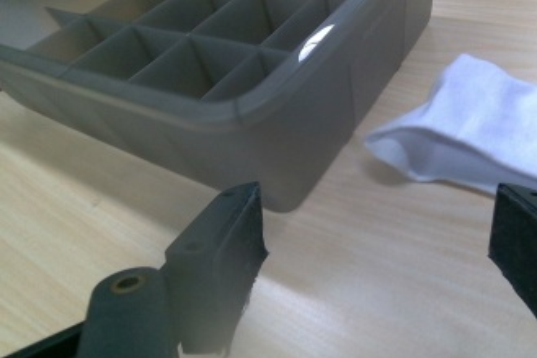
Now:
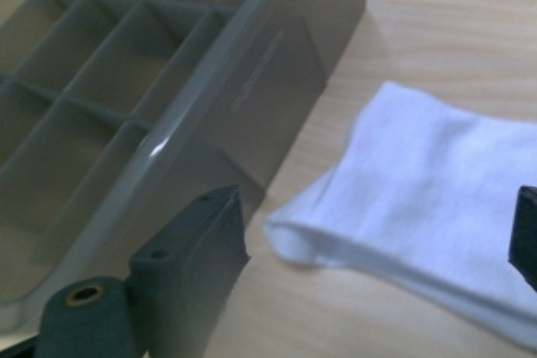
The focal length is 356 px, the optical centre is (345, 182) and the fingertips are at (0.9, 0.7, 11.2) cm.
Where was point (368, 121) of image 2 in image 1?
[454, 73]
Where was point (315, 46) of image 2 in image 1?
[404, 26]
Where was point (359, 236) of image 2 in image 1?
[462, 135]
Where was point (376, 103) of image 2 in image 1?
[458, 64]
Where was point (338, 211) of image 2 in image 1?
[443, 118]
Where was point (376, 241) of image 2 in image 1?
[474, 141]
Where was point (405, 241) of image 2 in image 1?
[495, 146]
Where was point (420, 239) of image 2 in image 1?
[506, 148]
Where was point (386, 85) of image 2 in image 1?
[462, 56]
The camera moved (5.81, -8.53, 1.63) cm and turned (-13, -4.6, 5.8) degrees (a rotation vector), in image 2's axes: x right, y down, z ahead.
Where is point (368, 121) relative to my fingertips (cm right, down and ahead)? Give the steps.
In image 1: (454, 73)
Lens distortion: small
With the camera's turn undone = (454, 73) rotated by (13, 4.6, -5.8) degrees = (482, -43)
Parallax in y = -43 - 121 = -164 px
Pixels from centre = -43 - 182 = -225 px
Depth = (focal length · move down - pixels from centre · move ahead) / parallax = (356 · (-8.53) - (-225) · 1.63) / (-164) = (-3036.68 - (-366.75)) / (-164) = -2669.93 / (-164) = 16.3 cm
Right of the camera = (x - centre x) · depth / focal length = (368 - 345) · 16.3 / 356 = 1.1 cm
Down from the camera = (y - centre y) · depth / focal length = (121 - 182) · 16.3 / 356 = -2.8 cm
From the fingertips = (right, down, depth) - fingertips = (1.1, -2.8, 16.3) - (0.9, 0.7, 11.2) = (0.2, -3.5, 5.1) cm
Would closing now pinch that exact spot? no
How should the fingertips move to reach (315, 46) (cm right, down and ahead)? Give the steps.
In image 1: (404, 26)
Lens distortion: small
With the camera's turn undone = (404, 26) rotated by (13, 4.6, -5.8) degrees = (421, -95)
Parallax in y = -95 - 46 = -141 px
Pixels from centre = -95 - 182 = -277 px
Depth = (focal length · move down - pixels from centre · move ahead) / parallax = (356 · (-8.53) - (-277) · 1.63) / (-141) = (-3036.68 - (-451.51)) / (-141) = -2585.17 / (-141) = 18.3 cm
Right of the camera = (x - centre x) · depth / focal length = (315 - 345) · 18.3 / 356 = -1.5 cm
Down from the camera = (y - centre y) · depth / focal length = (46 - 182) · 18.3 / 356 = -7.0 cm
From the fingertips = (right, down, depth) - fingertips = (-1.5, -7.0, 18.3) - (0.9, 0.7, 11.2) = (-2.4, -7.7, 7.1) cm
Would closing now pinch that exact spot? no
